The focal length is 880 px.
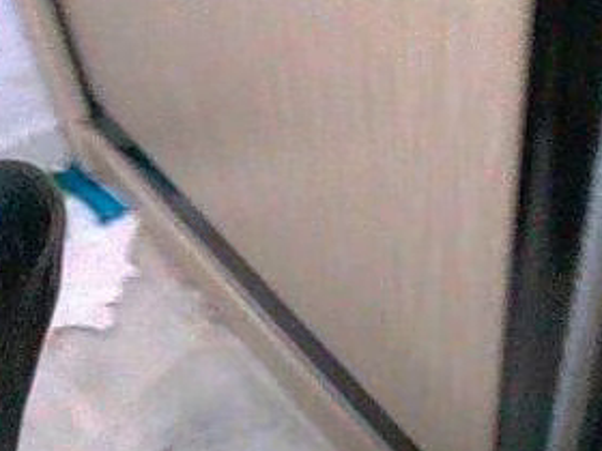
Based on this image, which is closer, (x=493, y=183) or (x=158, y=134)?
(x=493, y=183)

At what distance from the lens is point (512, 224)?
447 millimetres

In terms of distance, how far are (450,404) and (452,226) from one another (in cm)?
18.8

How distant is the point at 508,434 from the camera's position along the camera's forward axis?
0.572 metres

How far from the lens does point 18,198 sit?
8.7cm

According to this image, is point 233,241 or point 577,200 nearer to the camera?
point 577,200

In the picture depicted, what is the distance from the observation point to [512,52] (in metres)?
0.379

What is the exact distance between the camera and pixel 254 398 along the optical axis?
0.919 meters

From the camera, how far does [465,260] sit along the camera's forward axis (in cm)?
51.3

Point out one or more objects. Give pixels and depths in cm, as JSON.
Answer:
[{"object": "beige door panel", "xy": [299, 84], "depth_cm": 56.8}]

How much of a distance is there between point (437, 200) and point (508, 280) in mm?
61

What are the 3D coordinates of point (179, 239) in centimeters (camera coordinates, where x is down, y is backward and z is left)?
(1.5, -98.2, 13.6)

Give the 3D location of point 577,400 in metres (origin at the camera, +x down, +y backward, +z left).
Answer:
(0.101, -0.518, -0.160)

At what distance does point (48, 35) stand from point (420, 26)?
2.281 ft

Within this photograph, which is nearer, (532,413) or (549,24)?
(549,24)

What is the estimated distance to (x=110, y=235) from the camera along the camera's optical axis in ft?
3.514

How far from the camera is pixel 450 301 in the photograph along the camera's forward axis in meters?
0.555

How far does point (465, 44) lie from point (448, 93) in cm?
3.8
